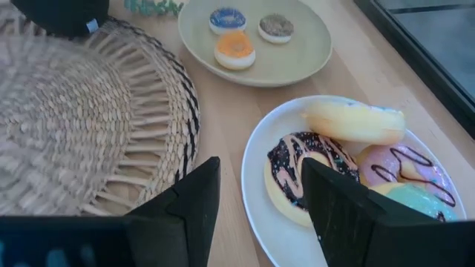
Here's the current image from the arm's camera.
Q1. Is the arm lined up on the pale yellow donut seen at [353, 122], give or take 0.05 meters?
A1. Nope.

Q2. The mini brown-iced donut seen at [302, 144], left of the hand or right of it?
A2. Right.

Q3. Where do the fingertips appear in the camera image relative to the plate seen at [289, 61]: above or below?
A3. Below.

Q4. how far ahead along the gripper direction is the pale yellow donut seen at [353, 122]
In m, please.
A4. 0.085 meters.

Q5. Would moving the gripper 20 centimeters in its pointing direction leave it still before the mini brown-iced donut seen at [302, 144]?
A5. Nope.

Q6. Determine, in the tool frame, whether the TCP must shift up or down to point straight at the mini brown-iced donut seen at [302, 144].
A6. Down.

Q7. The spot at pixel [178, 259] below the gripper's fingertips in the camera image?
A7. Yep.

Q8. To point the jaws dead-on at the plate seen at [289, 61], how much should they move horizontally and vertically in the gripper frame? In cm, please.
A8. 5.7 centimeters right, 3.2 centimeters up.

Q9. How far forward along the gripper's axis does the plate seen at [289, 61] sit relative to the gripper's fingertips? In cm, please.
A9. 22.2 centimeters.

